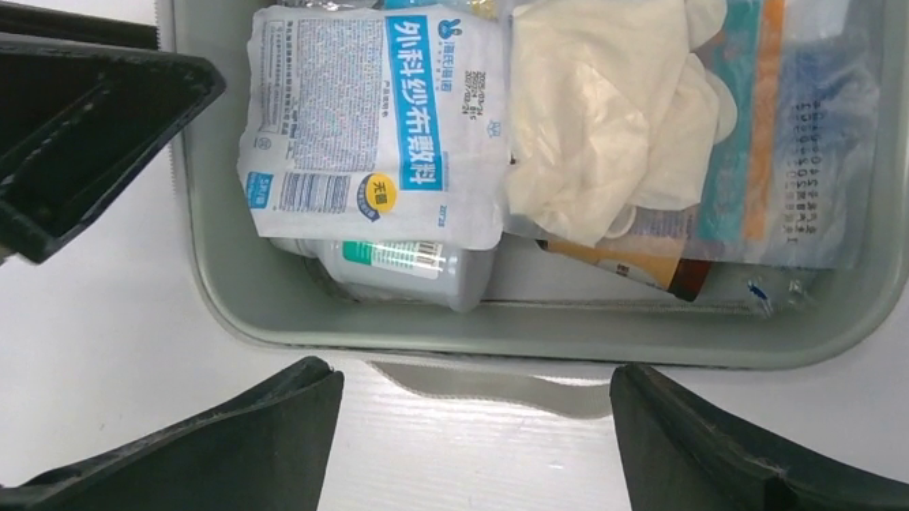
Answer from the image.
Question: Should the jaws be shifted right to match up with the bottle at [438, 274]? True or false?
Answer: false

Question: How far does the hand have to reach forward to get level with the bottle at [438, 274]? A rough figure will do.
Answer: 7 cm

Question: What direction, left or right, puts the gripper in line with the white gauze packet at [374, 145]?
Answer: left

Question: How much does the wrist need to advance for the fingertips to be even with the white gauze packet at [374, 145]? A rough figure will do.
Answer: 11 cm

